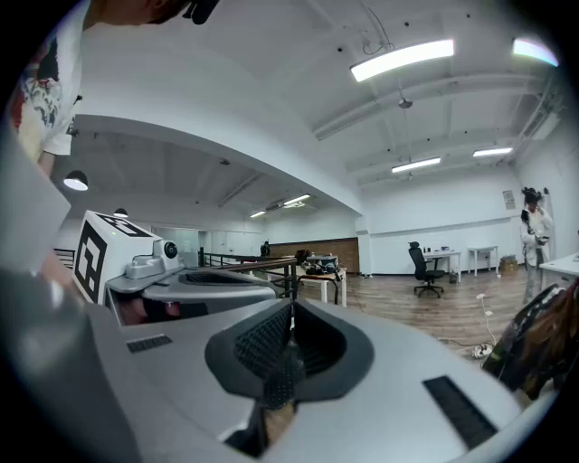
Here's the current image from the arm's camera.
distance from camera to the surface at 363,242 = 4.79 meters
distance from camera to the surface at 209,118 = 1.01 meters
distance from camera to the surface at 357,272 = 5.02 meters
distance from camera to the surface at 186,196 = 5.42 meters
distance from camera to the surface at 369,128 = 2.44 meters
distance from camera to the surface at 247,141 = 1.34 meters
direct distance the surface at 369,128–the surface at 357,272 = 4.87 meters
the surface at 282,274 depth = 2.01 meters
